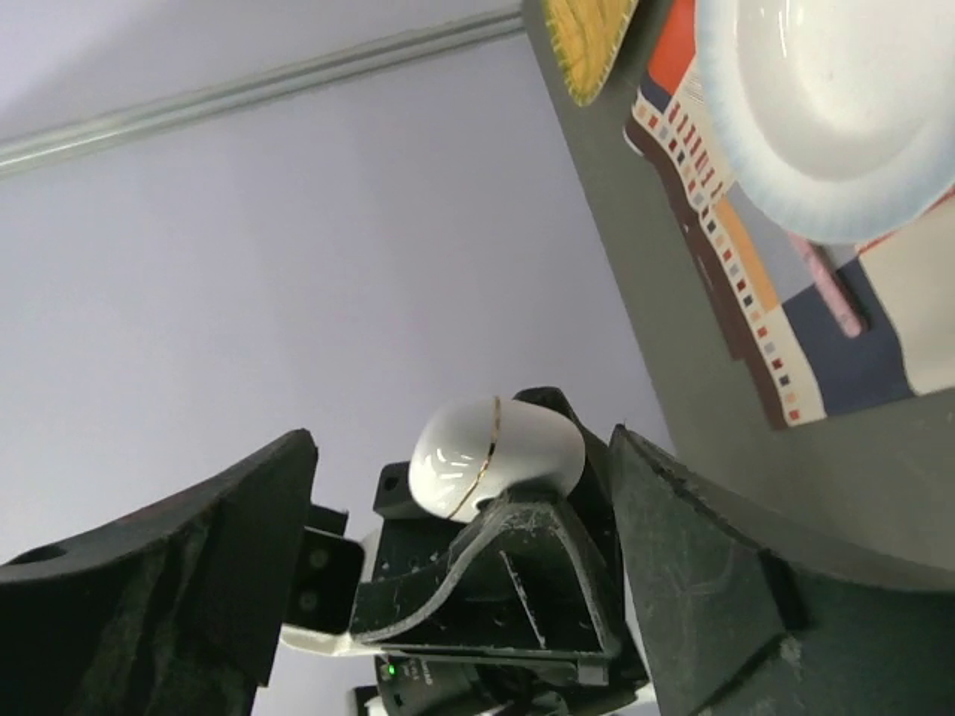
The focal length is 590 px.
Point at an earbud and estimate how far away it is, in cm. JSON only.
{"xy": [479, 448], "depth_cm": 15.0}
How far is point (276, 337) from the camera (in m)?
0.797
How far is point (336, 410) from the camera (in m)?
0.788
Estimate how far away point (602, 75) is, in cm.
56.2
